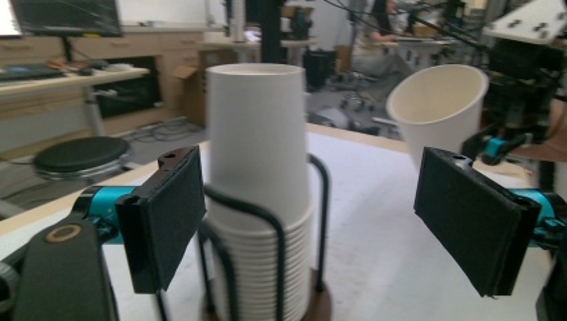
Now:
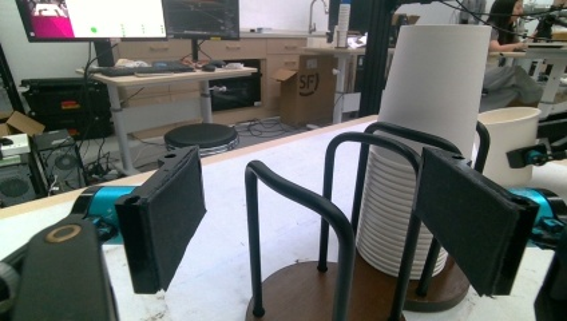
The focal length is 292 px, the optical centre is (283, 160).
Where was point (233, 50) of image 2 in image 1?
[119, 46]
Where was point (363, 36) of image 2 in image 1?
[259, 30]
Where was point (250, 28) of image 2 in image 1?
[138, 22]
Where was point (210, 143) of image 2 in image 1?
[95, 162]
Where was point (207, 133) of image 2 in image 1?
[92, 149]
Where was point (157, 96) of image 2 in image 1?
[24, 107]
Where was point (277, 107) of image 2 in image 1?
[181, 107]
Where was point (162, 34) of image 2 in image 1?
[15, 31]
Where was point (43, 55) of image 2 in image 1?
out of view
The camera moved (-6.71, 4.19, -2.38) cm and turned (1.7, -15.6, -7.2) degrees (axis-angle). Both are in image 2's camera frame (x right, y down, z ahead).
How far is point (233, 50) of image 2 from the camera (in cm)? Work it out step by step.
In image 1: (119, 46)
Lens distortion: small
Without the rotation = (119, 46) rotated by (-1.7, 15.6, 7.2) degrees = (226, 53)
Disparity in x = 226 - 233 = -7 px, too small to triangulate
Depth ≈ 265.9 cm
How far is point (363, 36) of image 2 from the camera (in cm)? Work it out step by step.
In image 1: (259, 30)
Lens distortion: small
Without the rotation = (259, 30) rotated by (-1.7, 15.6, 7.2) degrees = (355, 41)
Disparity in x = 355 - 363 = -8 px, too small to triangulate
Depth ≈ 248.3 cm
